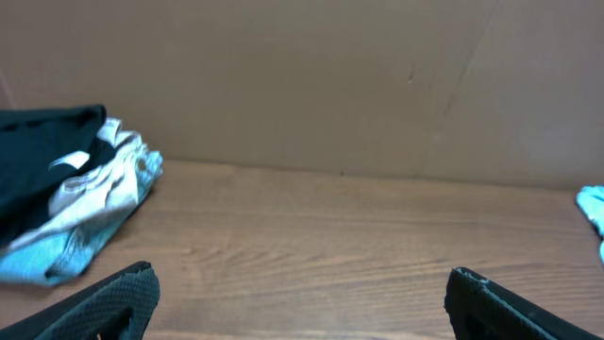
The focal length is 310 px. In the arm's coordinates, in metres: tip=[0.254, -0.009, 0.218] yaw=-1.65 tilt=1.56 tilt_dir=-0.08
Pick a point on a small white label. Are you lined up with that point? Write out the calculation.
Small white label: pixel (78, 157)
Where the gripper would land, going straight down: below the image
Error right in the image ≈ -0.265 m
Error up in the image ≈ 0.275 m
Image right, in the arm's axes = (cos(yaw), sin(yaw)) = (cos(-1.65), sin(-1.65)) = (-0.079, -0.997)
Image up, in the arm's axes = (-sin(yaw), cos(yaw)) = (0.997, -0.079)
Move = error right × image right + error up × image up = -0.265 × (-0.079, -0.997) + 0.275 × (0.997, -0.079) = (0.295, 0.242) m
Goal = tip + move = (0.254, -0.009) + (0.295, 0.242) = (0.549, 0.233) m
Length of the move = √(0.295² + 0.242²) = 0.382 m
Lined up (within 0.02 m)? 0.382 ≥ 0.02, so no
